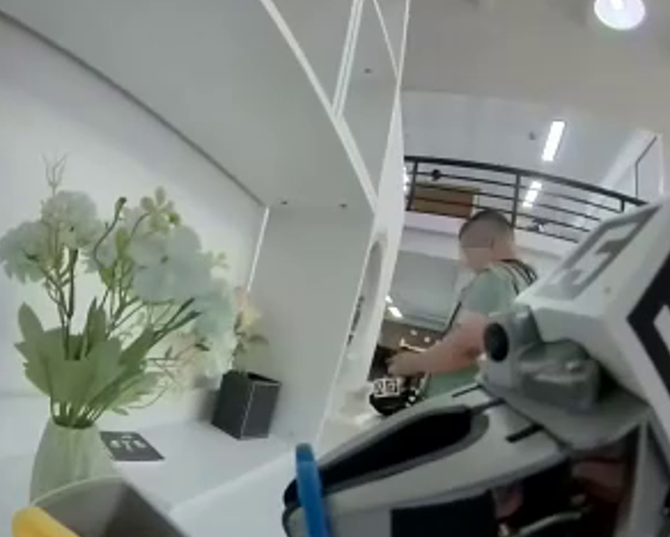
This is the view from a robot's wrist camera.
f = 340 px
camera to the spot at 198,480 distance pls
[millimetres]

Maybe 355mm.

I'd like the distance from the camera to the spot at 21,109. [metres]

I'd say 0.29m.

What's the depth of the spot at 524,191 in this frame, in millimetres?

I'd say 4620mm.

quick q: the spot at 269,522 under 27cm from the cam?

No.

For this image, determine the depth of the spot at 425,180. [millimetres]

Close to 4831mm.

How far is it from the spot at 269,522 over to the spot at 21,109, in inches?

roughly 23in

